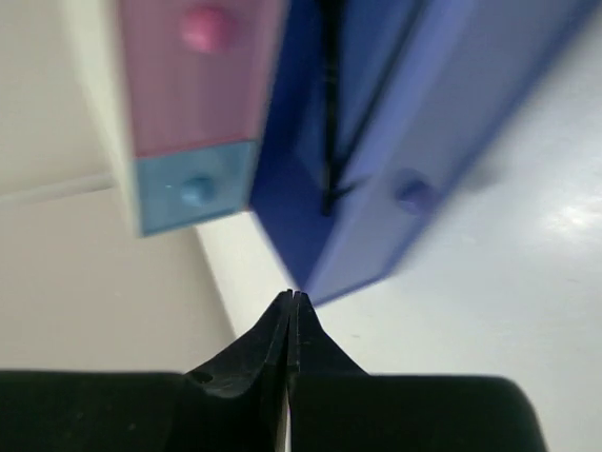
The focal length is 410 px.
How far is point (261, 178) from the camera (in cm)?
34.4
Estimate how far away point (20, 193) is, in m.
0.77
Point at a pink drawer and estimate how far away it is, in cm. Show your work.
Position in the image: (200, 58)
Edge pixels: (127, 78), (271, 78)
Span in pixels = 271 - 127 = 144 px
Actual span: about 7.6 cm
Depth = focal length * actual span / span in pixels = 410 * 7.6 / 144 = 21.6 cm
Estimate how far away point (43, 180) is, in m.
0.78
